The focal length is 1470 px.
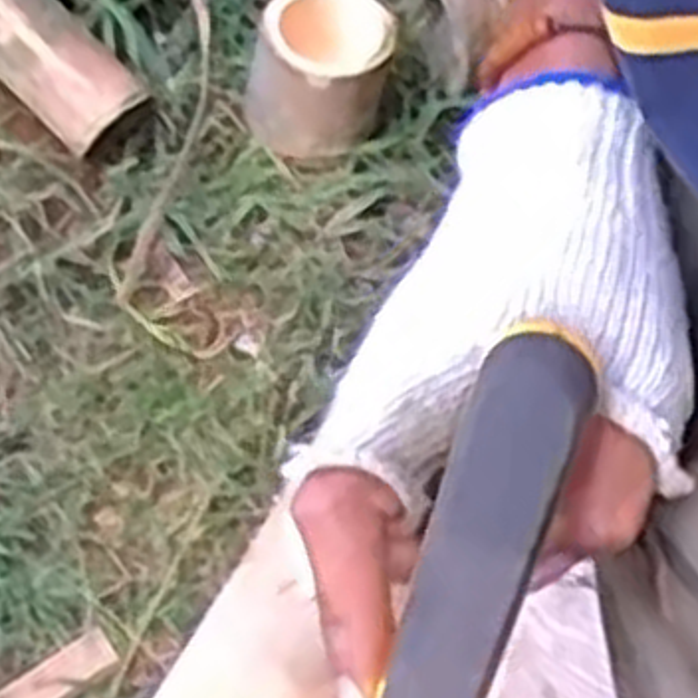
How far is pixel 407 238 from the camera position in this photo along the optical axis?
2.760ft

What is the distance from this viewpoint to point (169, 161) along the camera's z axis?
2.771 ft

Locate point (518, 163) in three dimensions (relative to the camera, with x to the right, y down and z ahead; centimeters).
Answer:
(4.7, -5.1, 40.2)

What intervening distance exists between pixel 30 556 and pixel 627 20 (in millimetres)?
483

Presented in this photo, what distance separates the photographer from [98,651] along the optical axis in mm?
712

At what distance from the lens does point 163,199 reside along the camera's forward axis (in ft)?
2.69

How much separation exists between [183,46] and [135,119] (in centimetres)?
6.0

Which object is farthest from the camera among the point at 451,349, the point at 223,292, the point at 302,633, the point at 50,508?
the point at 223,292

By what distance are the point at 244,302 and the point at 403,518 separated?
47.6 centimetres

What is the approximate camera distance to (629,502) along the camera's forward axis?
359 millimetres

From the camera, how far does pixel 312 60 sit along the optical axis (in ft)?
2.62

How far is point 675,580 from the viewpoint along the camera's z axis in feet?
1.25

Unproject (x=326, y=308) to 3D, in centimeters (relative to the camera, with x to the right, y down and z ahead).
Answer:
(-1.3, -2.3, 81.4)

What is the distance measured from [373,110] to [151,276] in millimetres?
163

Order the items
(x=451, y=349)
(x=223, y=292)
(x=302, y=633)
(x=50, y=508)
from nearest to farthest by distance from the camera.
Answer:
1. (x=451, y=349)
2. (x=302, y=633)
3. (x=50, y=508)
4. (x=223, y=292)

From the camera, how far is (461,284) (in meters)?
0.39

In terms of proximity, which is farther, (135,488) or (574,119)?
(135,488)

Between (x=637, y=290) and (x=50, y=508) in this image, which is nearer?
(x=637, y=290)

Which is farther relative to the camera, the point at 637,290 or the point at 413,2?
the point at 413,2

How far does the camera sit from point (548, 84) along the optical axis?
0.41m

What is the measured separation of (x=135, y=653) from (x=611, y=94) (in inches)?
16.54

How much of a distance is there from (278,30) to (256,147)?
0.09 meters

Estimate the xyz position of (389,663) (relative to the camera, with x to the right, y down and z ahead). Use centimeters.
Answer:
(0.9, 7.0, 34.0)
